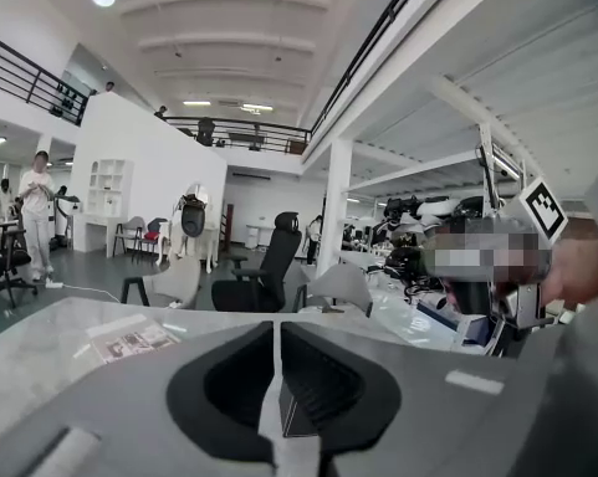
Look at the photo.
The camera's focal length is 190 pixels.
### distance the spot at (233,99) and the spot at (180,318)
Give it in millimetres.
About 9081 millimetres apart.

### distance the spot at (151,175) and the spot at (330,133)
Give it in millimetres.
About 3545 millimetres apart.

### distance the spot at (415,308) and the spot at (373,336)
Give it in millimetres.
About 1710 millimetres apart.

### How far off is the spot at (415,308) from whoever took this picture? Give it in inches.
Approximately 74.8 inches.

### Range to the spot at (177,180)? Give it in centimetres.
Looks like 312.5 centimetres.

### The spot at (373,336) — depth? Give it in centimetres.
The spot at (373,336) sits about 61.7 centimetres away.

